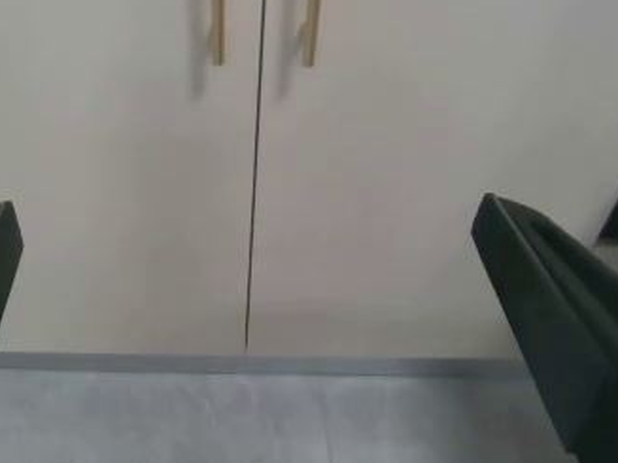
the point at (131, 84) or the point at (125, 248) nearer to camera the point at (131, 84)
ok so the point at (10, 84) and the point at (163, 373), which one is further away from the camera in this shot the point at (163, 373)
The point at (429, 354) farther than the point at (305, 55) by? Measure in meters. 0.338 m
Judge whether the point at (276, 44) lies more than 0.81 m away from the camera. no
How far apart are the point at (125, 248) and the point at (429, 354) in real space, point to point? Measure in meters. 0.434 m
